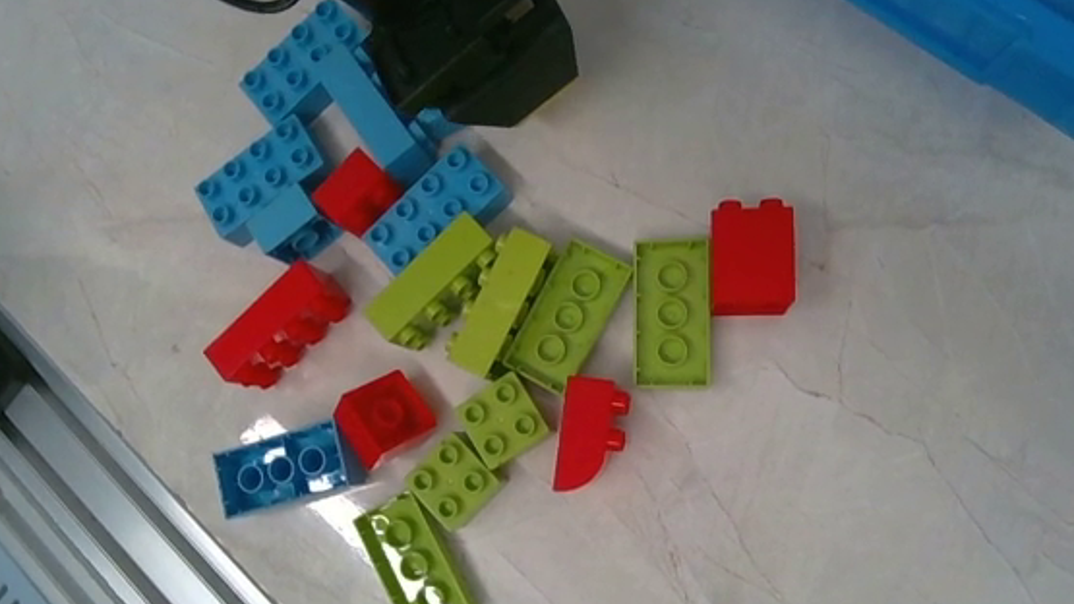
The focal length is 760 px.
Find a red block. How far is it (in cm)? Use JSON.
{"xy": [751, 239], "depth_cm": 30.0}
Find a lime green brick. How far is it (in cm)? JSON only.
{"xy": [562, 330], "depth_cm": 33.2}
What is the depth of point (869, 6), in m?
0.30
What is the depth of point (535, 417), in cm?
32.5
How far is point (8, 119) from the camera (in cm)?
42.9
